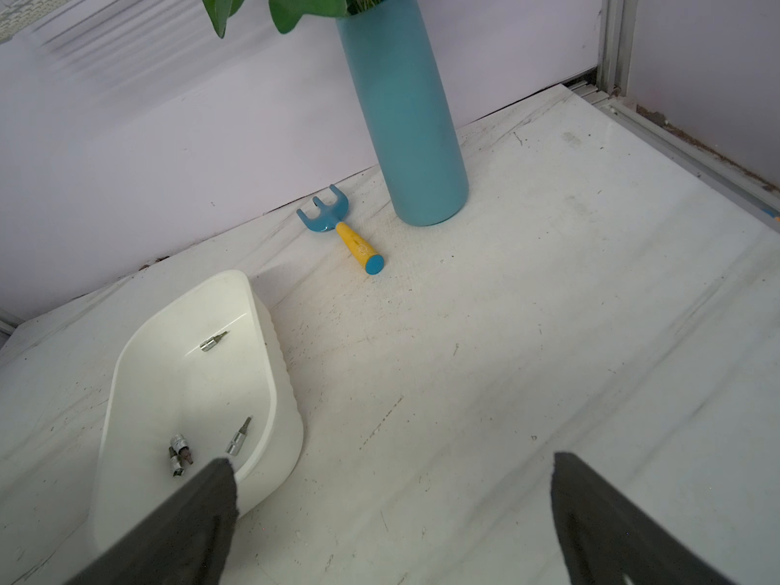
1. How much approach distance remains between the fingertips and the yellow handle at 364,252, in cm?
30.1
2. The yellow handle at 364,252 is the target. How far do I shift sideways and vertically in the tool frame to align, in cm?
3.3 left and 5.3 down
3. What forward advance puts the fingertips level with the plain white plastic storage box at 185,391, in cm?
22.8
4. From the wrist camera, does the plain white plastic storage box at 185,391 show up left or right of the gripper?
left
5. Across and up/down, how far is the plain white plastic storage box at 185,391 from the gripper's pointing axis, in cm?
24.2 left and 18.7 down
